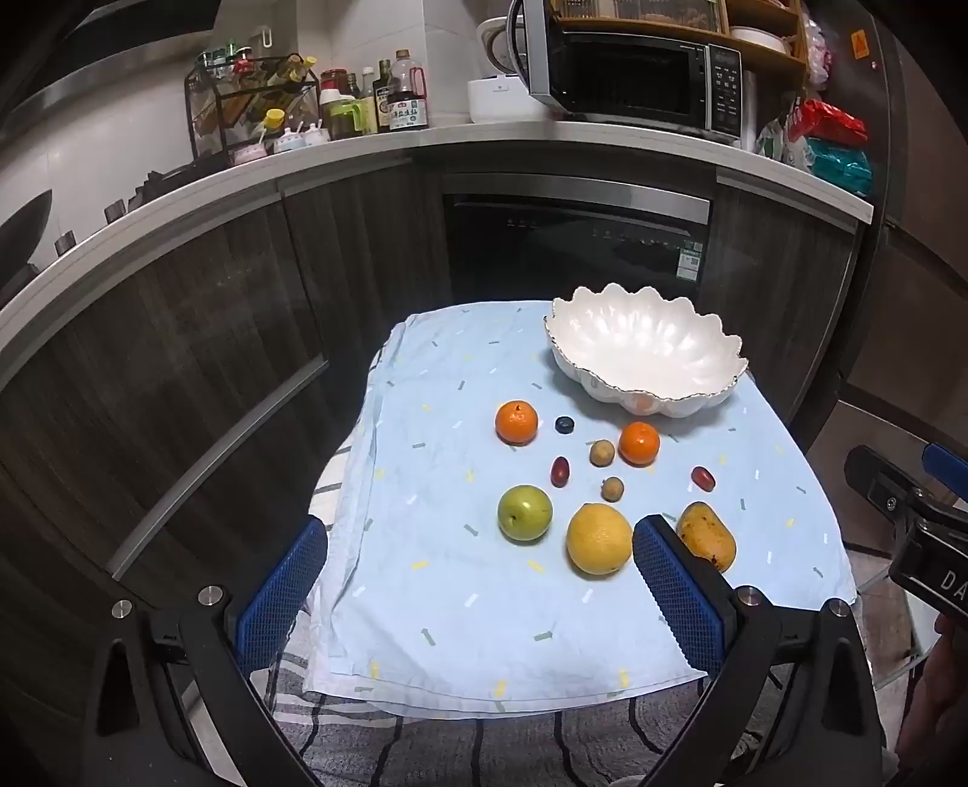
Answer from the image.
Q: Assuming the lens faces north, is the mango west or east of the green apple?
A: east
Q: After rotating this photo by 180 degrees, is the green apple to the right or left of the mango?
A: right
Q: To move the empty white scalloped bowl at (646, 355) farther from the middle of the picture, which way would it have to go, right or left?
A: right
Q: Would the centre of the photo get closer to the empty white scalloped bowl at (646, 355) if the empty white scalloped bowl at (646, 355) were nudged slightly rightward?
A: no
